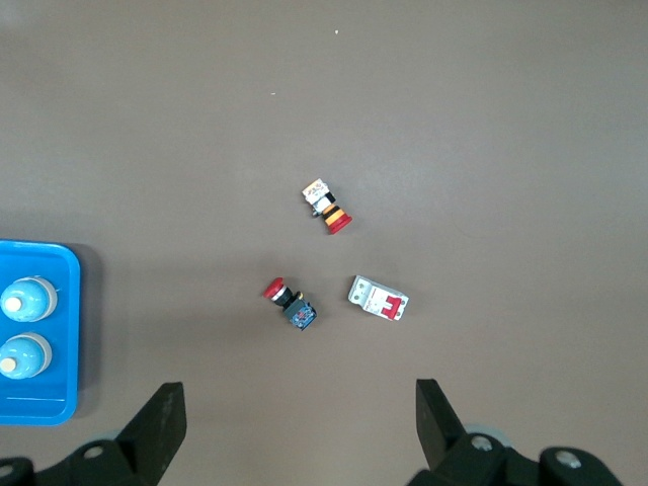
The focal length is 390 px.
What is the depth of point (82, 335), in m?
0.581
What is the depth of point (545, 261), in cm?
60.4
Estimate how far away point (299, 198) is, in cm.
57.9
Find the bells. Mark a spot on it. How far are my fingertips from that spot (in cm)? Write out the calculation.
Where the fingertips would meet: at (300, 387), depth ≈ 16.4 cm
Bells: at (26, 301), depth ≈ 53.1 cm
Forward = object depth - fingertip depth = 53.1 - 16.4 = 36.7 cm
Right of the fingertips ≈ -39.9 cm
Down from the fingertips ≈ 1.8 cm
Total distance = sqrt(forward^2 + right^2 + down^2) = sqrt(36.7^2 + (-39.9)^2 + 1.8^2) = 54.2 cm
